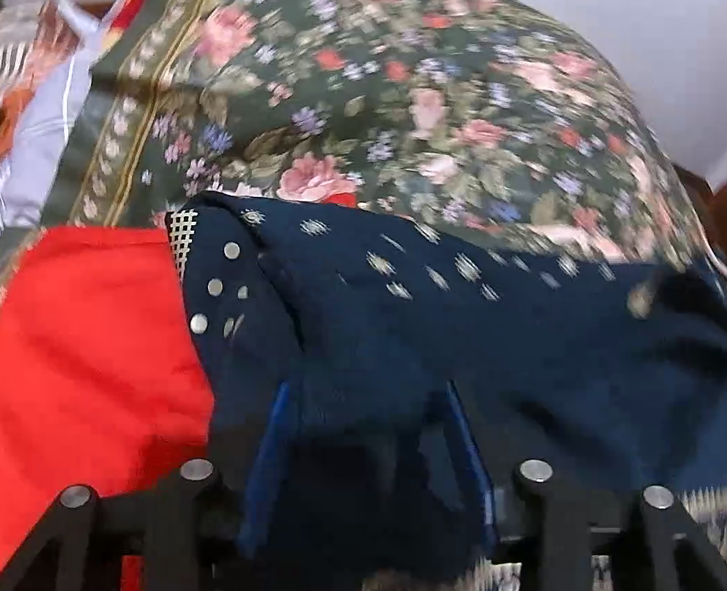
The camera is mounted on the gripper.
> How far apart are the point at (463, 144) and the point at (697, 111) in real space, point to point? Roughly is fine.
177 centimeters
> Guess how far the point at (120, 138) is from the lens. Roughly is fine.
27 centimeters
> Please report the distance between the lens and the point at (167, 101). Roughly is fine.
27 centimeters
> Assess if the point at (580, 133) is at a larger distance from the camera than the point at (697, 111). True or false?
False
> I'm checking: the point at (463, 144) further than 25 centimeters from the camera? True or false?
True
